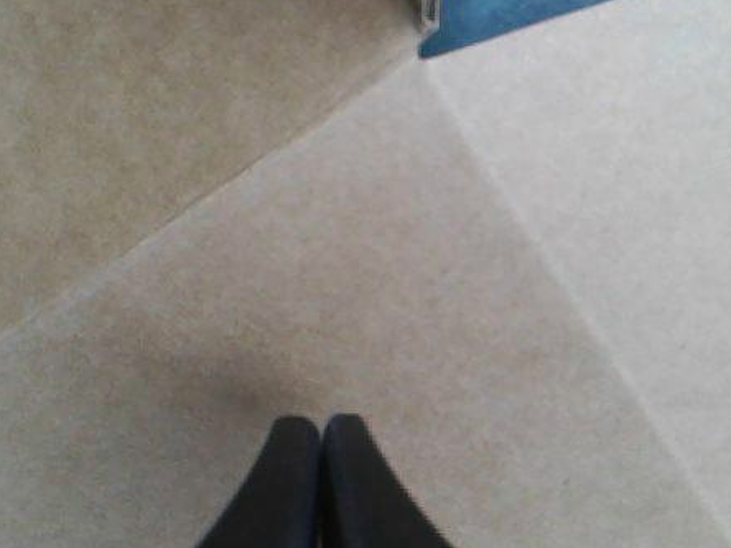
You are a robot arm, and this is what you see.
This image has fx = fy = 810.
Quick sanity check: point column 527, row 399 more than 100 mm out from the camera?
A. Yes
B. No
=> A. Yes
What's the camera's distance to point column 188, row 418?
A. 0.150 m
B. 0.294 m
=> A. 0.150 m
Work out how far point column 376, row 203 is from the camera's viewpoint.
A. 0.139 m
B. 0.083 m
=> A. 0.139 m
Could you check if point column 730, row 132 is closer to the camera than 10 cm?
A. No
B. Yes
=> A. No
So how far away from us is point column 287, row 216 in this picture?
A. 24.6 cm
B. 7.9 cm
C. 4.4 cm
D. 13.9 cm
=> D. 13.9 cm
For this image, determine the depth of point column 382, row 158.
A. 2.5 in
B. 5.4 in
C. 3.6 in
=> B. 5.4 in
